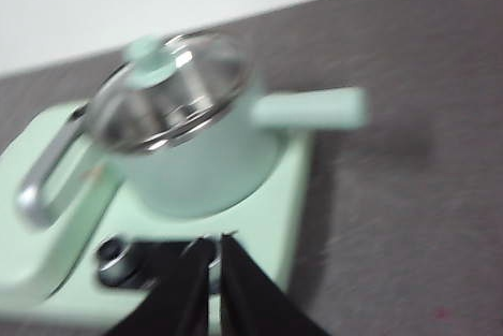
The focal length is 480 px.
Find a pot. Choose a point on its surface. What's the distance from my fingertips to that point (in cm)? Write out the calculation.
Where the fingertips would meet: at (216, 253), depth ≈ 12.3 cm
Pot: at (186, 121), depth ≈ 35.7 cm
Ahead = object depth − fingertip depth = 35.7 − 12.3 = 23.4 cm
Right of the fingertips ≈ -2.0 cm
Down from the fingertips ≈ -4.1 cm
Straight-line distance = √(ahead² + right² + down²) = √(23.4² + (-2.0)² + (-4.1)²) = 23.8 cm
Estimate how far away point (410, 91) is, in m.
0.50
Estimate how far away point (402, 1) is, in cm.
64.1
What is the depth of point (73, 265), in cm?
41.6
